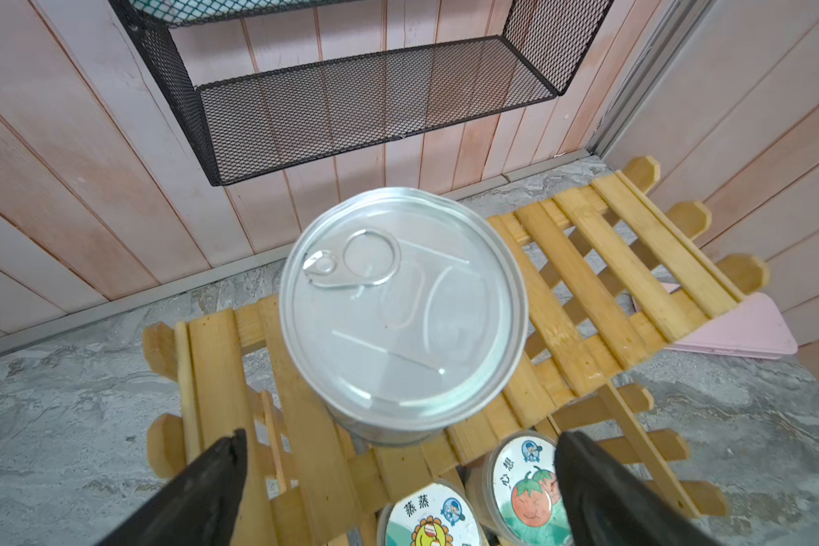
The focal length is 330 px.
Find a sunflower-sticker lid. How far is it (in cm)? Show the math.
Pixel: (433, 518)
Edge pixels: (389, 514), (472, 514)
Size in pixels = 472 - 389 = 83 px
True size ~ 6.7 cm
Depth = focal length * true size / size in pixels = 330 * 6.7 / 83 = 26.6 cm
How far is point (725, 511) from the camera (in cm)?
22.9
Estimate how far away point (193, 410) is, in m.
0.134
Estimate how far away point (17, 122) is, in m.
0.283
